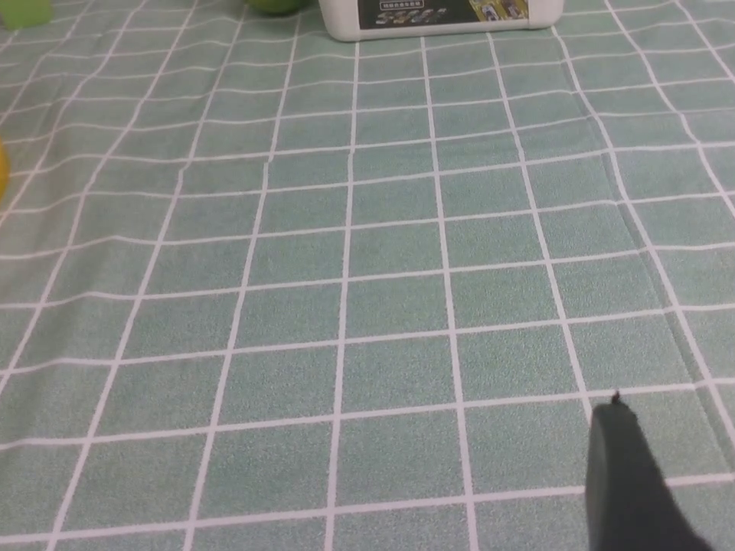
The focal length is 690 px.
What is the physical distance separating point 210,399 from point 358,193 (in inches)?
5.07

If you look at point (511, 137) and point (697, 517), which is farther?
point (511, 137)

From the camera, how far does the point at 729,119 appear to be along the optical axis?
0.35 meters

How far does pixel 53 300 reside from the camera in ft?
1.01

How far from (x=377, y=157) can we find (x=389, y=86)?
79mm

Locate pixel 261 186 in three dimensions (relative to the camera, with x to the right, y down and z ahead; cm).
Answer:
(-5.2, -4.4, 35.3)

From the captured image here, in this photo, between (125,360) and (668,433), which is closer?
(668,433)

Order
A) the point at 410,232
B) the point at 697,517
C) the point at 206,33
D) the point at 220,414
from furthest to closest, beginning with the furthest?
the point at 206,33 → the point at 410,232 → the point at 220,414 → the point at 697,517

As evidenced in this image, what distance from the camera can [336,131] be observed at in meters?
0.39

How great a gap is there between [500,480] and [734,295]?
0.12 meters

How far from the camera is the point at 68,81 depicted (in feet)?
1.60

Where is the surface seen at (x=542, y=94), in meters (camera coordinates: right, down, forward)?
(0.098, -0.102, 0.385)

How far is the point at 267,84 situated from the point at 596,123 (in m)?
0.20

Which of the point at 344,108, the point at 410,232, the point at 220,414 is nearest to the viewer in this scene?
the point at 220,414

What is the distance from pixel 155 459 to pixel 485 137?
22.3cm

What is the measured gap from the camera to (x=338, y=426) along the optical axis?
0.764 ft

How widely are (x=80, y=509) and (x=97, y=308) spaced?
99 millimetres

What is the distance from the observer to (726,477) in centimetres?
19.1

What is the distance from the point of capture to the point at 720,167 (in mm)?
317

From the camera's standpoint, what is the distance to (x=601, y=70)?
40.0cm

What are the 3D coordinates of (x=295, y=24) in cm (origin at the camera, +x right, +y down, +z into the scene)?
(-5.1, -18.0, 51.0)

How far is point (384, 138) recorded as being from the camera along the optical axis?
37.1 centimetres

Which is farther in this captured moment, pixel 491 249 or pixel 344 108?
pixel 344 108
